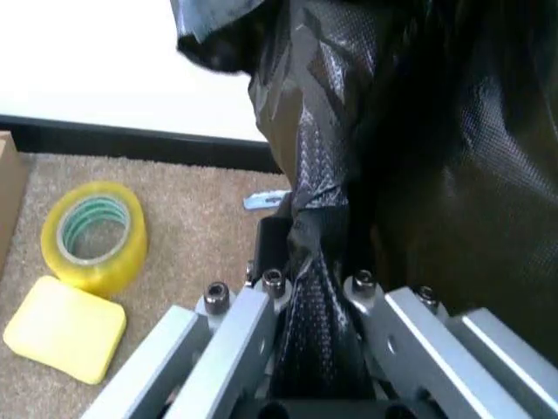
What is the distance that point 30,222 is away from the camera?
0.401 m

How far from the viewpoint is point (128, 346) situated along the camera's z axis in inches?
14.15

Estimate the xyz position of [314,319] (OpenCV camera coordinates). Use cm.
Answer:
(1.1, 2.6, 8.9)

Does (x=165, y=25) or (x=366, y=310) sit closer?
(x=366, y=310)

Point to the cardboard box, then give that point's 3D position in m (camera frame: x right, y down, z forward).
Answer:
[7,201], at (-0.373, -0.010, 0.380)

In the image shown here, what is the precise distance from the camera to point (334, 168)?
10.3 cm

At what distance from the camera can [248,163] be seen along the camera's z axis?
0.522m

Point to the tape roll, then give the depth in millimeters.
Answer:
(94, 234), 412 millimeters

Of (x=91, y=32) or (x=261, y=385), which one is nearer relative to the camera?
(x=261, y=385)

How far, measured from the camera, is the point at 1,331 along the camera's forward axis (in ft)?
1.098

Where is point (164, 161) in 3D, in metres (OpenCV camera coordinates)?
(-0.202, -0.064, 0.494)

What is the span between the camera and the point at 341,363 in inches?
3.36

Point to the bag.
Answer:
(410, 157)

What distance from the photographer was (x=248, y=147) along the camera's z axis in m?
0.499

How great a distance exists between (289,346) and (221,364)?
0.028 m

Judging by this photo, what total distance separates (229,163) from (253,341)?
456mm

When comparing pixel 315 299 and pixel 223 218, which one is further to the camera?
pixel 223 218

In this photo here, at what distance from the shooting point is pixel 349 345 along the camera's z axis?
8.6 centimetres

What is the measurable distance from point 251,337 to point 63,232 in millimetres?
403

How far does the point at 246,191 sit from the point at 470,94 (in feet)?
1.372
